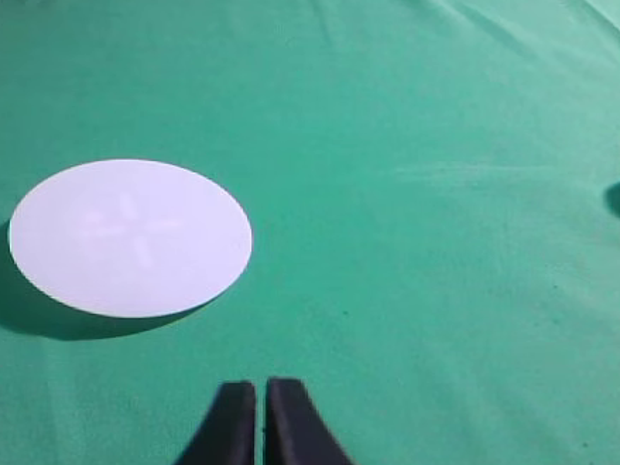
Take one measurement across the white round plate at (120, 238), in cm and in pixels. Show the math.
True span ≈ 11.8 cm
Edge pixels: (9, 238), (252, 238)
Apparent span = 252 - 9 = 243 px
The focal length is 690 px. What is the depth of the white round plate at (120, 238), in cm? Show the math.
Depth = focal length · true span / apparent span = 690 · 11.8 / 243 = 33.5 cm
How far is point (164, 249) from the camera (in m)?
0.339
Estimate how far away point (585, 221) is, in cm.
36.2
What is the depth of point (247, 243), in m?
0.348
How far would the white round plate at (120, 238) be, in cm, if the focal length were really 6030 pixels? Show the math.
Depth = focal length · true span / apparent span = 6030 · 11.8 / 243 = 292.8 cm
